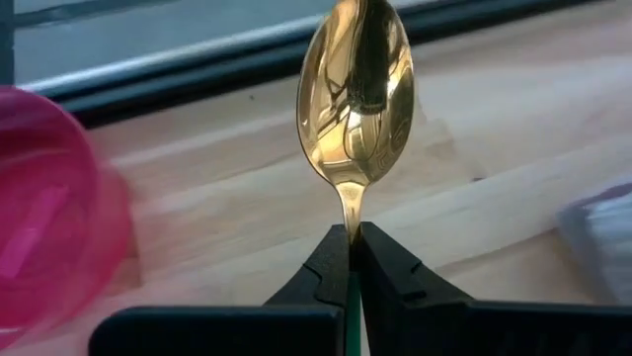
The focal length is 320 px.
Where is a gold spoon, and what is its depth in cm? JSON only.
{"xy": [356, 94], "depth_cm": 10.4}
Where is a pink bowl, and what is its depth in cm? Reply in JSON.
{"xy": [44, 237], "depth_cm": 15.5}
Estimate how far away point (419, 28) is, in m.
0.20
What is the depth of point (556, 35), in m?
0.20
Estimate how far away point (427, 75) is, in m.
0.19
